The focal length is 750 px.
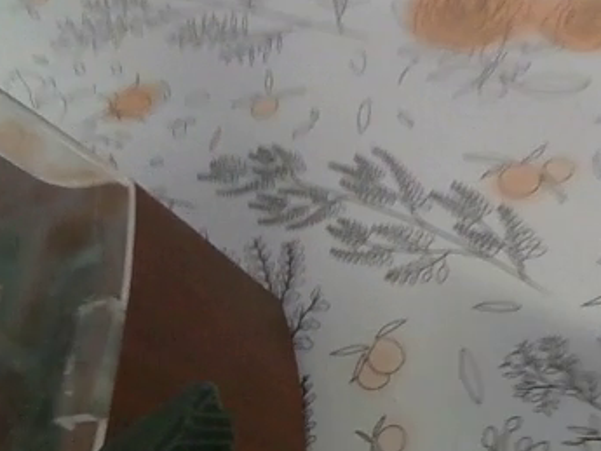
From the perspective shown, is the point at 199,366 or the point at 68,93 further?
the point at 68,93

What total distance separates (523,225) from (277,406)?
76 mm

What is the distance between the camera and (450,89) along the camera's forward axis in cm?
22.6

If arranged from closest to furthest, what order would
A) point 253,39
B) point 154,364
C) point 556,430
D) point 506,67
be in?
point 154,364, point 556,430, point 506,67, point 253,39

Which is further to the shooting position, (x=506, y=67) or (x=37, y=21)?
(x=37, y=21)

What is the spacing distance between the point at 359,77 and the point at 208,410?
0.537ft

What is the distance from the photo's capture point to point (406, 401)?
0.18 metres

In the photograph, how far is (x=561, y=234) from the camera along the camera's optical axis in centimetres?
18.6

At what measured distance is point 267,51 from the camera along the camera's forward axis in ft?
0.86

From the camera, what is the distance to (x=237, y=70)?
260 mm

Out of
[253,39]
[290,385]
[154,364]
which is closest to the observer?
[154,364]

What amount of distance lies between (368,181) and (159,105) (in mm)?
85

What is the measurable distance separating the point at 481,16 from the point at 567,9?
0.093 ft

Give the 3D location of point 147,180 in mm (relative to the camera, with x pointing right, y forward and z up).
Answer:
(-46, 243, 14)

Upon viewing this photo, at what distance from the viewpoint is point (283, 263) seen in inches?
8.24

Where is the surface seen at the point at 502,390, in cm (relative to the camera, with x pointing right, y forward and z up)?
(4.6, 16.9, -3.8)

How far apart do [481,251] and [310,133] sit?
0.07m

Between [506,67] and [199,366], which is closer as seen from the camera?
[199,366]

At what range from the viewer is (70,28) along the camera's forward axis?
0.30m

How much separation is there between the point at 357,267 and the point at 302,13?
0.364 feet

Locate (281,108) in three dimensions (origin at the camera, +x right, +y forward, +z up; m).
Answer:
(-0.005, 0.243, 0.037)

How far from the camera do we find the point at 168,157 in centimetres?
24.6

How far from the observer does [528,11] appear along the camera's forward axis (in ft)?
0.77
